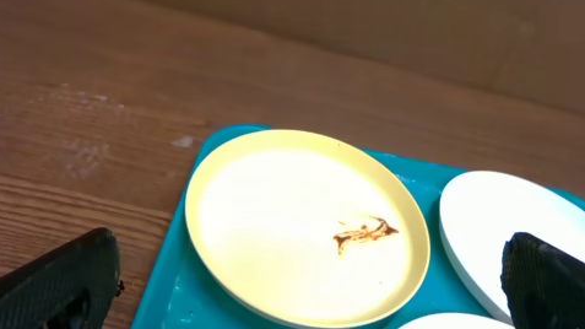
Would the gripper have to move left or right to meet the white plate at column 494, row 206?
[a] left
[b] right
b
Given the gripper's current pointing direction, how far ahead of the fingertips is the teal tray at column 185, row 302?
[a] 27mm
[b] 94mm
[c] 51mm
b
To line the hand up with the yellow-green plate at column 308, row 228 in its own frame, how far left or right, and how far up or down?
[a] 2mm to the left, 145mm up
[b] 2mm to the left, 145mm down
b
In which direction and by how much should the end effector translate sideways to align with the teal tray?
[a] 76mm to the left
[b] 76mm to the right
a
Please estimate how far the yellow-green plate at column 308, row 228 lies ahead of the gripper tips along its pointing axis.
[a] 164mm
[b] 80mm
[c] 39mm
a
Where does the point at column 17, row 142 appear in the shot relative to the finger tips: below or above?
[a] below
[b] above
b
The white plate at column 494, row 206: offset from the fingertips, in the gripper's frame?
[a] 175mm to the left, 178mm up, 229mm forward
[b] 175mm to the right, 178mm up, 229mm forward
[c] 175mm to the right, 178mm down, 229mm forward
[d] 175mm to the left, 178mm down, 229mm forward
c
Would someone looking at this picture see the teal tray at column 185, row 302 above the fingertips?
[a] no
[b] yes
a
